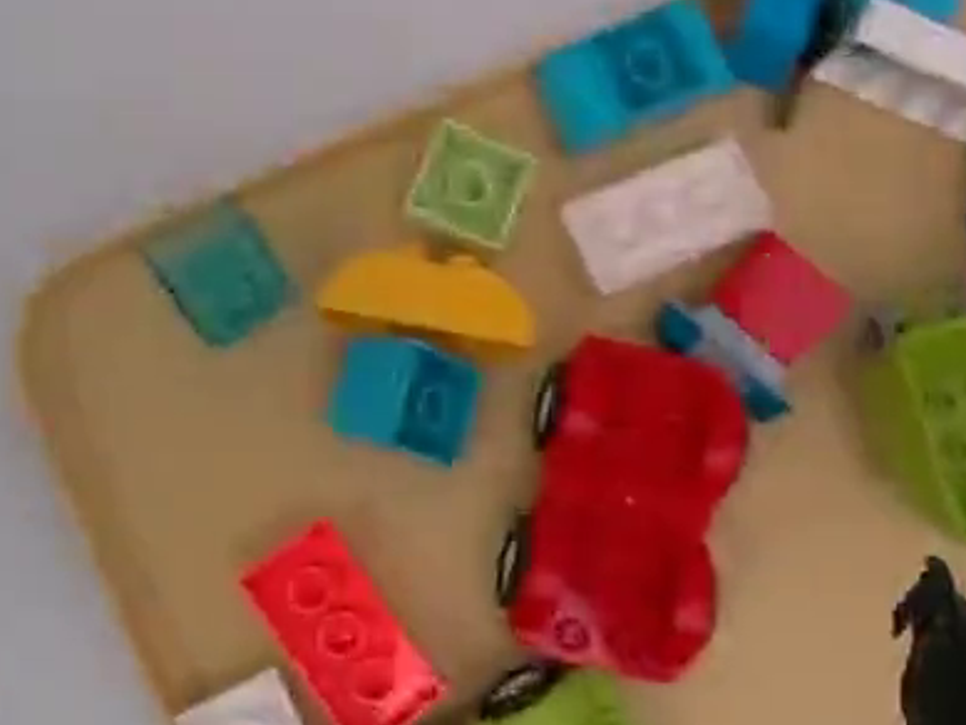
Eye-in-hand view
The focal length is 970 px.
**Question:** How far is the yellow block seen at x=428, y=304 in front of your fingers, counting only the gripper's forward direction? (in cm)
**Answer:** 18.7 cm

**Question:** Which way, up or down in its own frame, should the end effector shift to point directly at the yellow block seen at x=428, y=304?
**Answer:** Down

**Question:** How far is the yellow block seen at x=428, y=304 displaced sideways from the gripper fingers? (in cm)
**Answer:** Left: 0.2 cm

